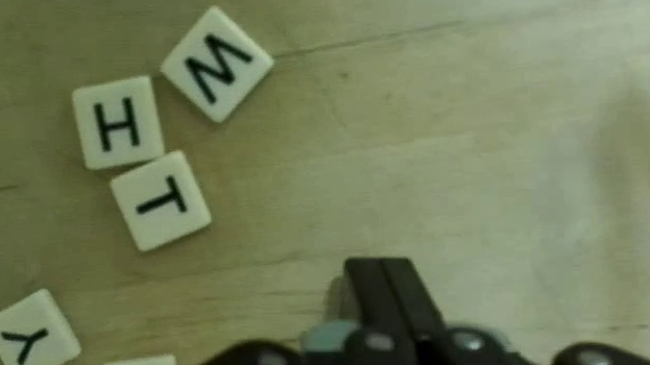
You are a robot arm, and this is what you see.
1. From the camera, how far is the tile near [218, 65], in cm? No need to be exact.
17 cm
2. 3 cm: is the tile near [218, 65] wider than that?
no
